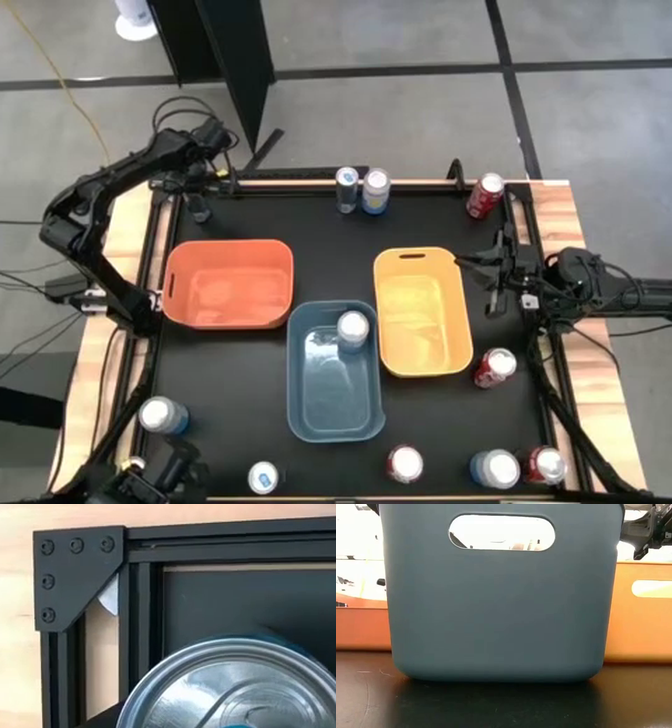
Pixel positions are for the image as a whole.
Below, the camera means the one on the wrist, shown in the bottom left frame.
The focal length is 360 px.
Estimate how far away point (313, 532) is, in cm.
17.5
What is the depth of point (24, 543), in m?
0.239
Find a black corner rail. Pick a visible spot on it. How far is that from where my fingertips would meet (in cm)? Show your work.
Where the fingertips would meet: at (231, 714), depth ≈ 11.0 cm
Black corner rail: at (80, 571), depth ≈ 20.5 cm
Ahead = object depth − fingertip depth = 20.5 − 11.0 = 9.5 cm
Right of the fingertips ≈ -7.8 cm
Down from the fingertips ≈ -6.5 cm
Distance = √(ahead² + right² + down²) = √(9.5² + (-7.8)² + (-6.5)²) = 13.9 cm
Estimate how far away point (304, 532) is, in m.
0.178
